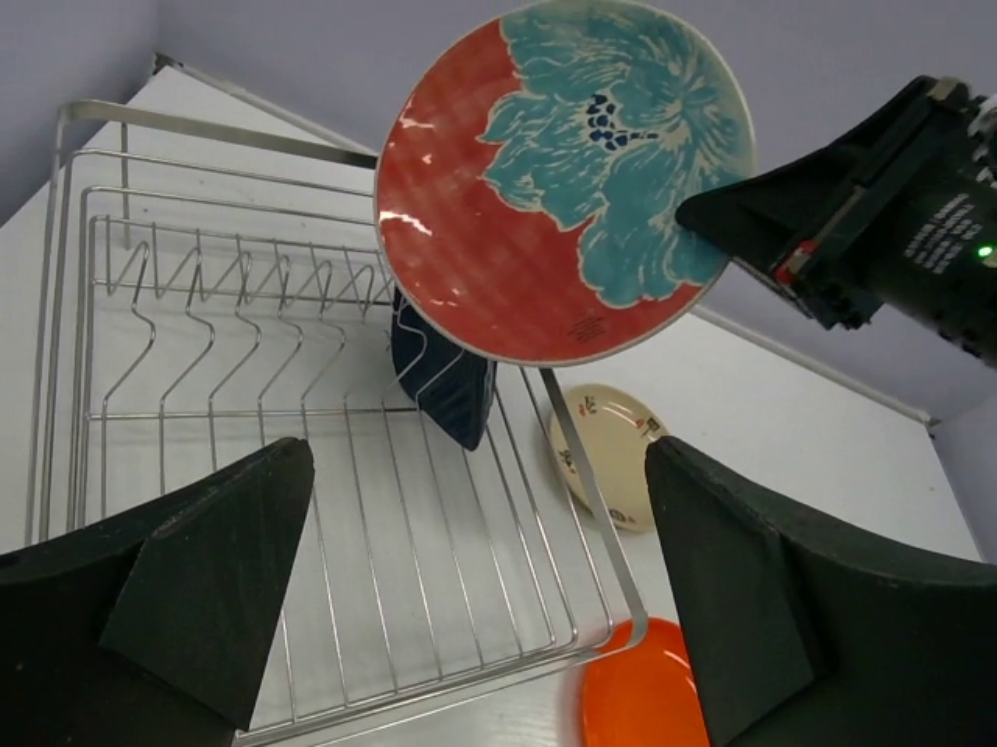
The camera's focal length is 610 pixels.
Q1. How far forward must the end effector still travel before its fingertips draw level with the floral plate at pixel (546, 154)? Reply in plain English.
A1. 0.227 metres from the fingertips.

Q2. how far to the rack at pixel (215, 315) from the fingertips
Reply in plain English.
A2. That's about 0.382 metres.

Q3. Before grasping the floral plate at pixel (546, 154), does the gripper need to go left? Reply YES or NO.
A3. NO

